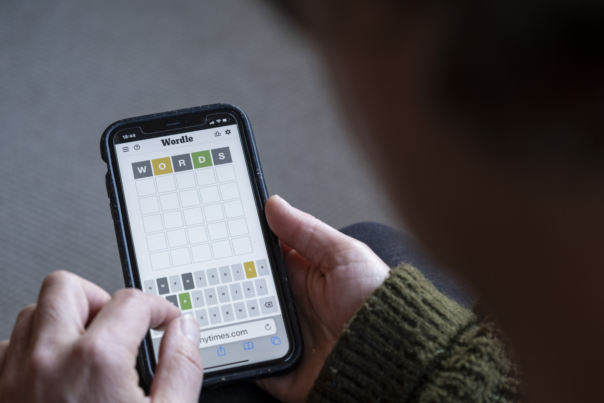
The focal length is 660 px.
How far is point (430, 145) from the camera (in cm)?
14.7
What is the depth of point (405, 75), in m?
0.147
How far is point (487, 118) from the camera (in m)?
0.145
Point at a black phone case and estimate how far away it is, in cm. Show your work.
Position in the image: (269, 241)
Endpoints: (146, 115), (262, 376)
Apparent size = √((262 − 146)² + (376 − 115)²) = 286 px
Physical size ≈ 15.4 cm
Depth = focal length × physical size ÷ apparent size = 660 × 15.4 ÷ 286 = 35.5 cm
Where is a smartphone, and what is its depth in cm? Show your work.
Position in the image: (202, 237)
Endpoints: (156, 113), (255, 377)
Apparent size = √((255 − 156)² + (377 − 113)²) = 282 px
Physical size ≈ 15.3 cm
Depth = focal length × physical size ÷ apparent size = 660 × 15.3 ÷ 282 = 35.8 cm
